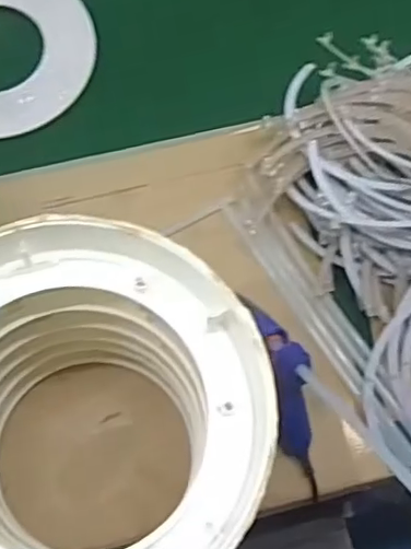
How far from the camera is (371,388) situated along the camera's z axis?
524 mm

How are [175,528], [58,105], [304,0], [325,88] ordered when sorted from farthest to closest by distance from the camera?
[304,0] > [58,105] > [325,88] > [175,528]

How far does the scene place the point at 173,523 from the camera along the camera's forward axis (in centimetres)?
33.4

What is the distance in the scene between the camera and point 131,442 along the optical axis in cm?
50.5

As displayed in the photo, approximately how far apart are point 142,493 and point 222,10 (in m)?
0.582

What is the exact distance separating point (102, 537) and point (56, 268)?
21.8 centimetres

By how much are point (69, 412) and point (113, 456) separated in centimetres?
5.1

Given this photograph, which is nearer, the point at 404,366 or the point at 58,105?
the point at 404,366

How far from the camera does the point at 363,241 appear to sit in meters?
0.548

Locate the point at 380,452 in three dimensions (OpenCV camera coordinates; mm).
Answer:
(141, 144, 516)

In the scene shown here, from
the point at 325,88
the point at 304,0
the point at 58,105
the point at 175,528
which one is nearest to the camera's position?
the point at 175,528

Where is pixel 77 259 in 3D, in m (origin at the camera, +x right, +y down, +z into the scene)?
(-0.078, -0.008, 0.390)

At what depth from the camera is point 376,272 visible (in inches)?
21.79

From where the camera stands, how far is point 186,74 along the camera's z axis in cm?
82.3

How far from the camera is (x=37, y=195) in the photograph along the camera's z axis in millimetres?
583

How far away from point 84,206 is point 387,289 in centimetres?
28.1

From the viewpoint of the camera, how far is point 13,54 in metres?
0.636

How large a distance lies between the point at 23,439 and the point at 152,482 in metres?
0.109

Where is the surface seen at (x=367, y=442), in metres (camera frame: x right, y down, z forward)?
(0.131, 0.137, 0.518)

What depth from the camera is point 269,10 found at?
826mm

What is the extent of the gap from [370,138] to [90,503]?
0.364 metres

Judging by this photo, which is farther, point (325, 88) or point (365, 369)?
point (325, 88)

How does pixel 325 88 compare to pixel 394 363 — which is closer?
pixel 394 363
